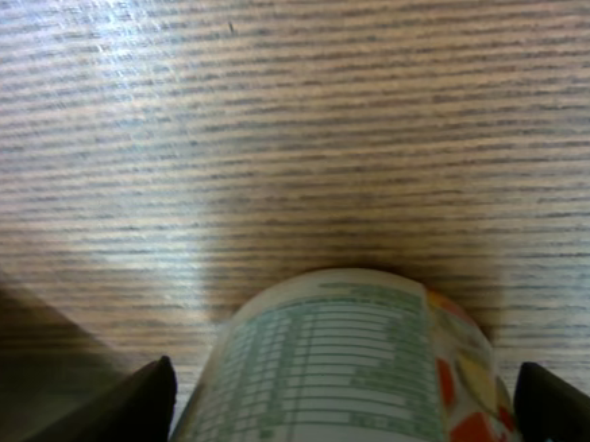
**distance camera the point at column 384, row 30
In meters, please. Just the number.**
0.08

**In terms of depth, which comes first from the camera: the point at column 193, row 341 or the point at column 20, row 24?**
point at column 20, row 24

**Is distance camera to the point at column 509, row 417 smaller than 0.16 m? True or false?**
True

